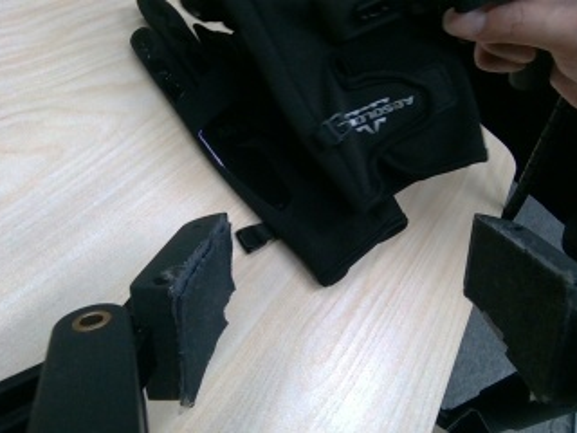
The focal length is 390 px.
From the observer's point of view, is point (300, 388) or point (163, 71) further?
point (163, 71)

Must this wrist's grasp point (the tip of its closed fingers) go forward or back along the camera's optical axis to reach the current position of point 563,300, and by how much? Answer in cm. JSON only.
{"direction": "back", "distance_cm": 4.7}

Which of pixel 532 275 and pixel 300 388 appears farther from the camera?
pixel 300 388

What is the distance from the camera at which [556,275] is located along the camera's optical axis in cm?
6.8

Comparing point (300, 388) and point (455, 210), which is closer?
point (300, 388)

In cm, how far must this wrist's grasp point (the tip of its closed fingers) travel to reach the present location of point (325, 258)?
9.7

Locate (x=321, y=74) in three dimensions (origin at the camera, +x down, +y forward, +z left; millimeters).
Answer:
(-70, 192, -17)

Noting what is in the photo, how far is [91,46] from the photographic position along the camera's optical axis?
23.6 cm

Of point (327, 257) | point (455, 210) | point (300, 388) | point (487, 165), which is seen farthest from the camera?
point (487, 165)

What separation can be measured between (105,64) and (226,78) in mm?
69

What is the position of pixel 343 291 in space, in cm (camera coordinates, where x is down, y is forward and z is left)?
(4.2, 21.6, -3.1)

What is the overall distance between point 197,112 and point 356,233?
11.4 cm

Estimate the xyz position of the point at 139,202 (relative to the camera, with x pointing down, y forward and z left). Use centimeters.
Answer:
(-0.7, 19.8, 7.3)

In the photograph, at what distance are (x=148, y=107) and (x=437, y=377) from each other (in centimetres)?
22.3

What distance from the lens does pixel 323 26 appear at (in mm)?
191

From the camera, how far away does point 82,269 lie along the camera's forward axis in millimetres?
173

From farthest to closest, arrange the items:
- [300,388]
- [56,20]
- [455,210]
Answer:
1. [455,210]
2. [56,20]
3. [300,388]

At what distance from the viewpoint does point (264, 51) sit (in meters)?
0.18

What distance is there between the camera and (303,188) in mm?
227

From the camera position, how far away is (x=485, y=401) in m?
0.43

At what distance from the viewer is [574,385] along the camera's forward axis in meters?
0.07

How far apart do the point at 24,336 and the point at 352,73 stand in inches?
7.14

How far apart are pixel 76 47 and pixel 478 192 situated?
0.30 meters

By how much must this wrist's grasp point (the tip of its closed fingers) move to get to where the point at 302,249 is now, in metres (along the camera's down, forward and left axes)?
(0.010, 0.098, 0.010)

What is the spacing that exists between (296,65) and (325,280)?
11.0 centimetres

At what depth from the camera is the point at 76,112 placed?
0.21m

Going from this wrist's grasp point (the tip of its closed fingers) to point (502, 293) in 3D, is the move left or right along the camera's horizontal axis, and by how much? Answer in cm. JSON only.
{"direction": "right", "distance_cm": 3.0}
